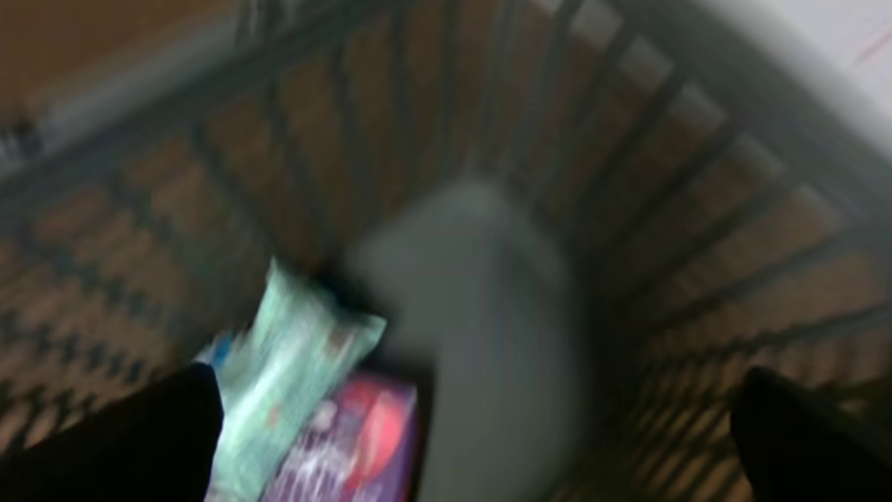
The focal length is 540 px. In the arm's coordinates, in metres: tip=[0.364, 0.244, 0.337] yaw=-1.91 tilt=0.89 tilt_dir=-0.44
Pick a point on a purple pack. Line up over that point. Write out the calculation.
Purple pack: pixel (346, 466)
Where the gripper would land: (414, 436)
Error right in the image ~ -0.043 m
Error up in the image ~ -0.018 m
Image right, in the arm's axes = (cos(yaw), sin(yaw)) = (cos(-1.91), sin(-1.91)) = (-0.333, -0.943)
Image up, in the arm's axes = (-sin(yaw), cos(yaw)) = (0.943, -0.333)
Move = error right * image right + error up * image up = -0.043 * (-0.333, -0.943) + (-0.018) * (0.943, -0.333) = (-0.003, 0.047) m
Goal = tip + move = (0.364, 0.244) + (-0.003, 0.047) = (0.361, 0.291) m
Length of the move = sqrt((-0.003)**2 + 0.047**2) = 0.047 m
Lined up already (within 0.02 m)? 0.047 >= 0.02, so no
